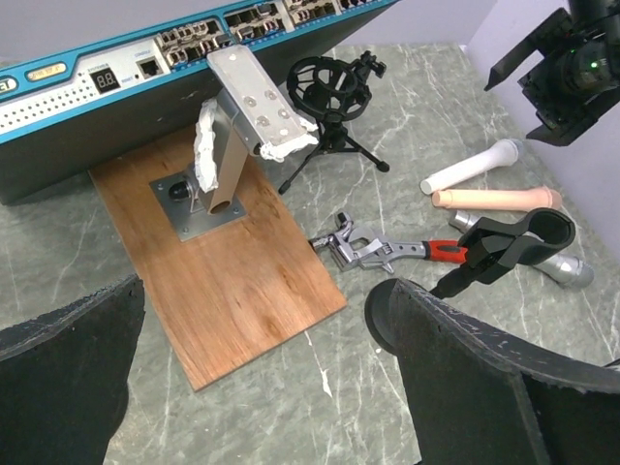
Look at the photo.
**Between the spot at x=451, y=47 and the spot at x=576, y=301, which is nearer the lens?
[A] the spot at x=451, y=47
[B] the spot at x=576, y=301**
B

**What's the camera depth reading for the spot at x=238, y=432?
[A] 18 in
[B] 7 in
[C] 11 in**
A

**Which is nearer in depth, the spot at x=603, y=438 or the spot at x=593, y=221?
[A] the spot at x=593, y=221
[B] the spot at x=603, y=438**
B

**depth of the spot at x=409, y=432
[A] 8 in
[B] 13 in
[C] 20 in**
C

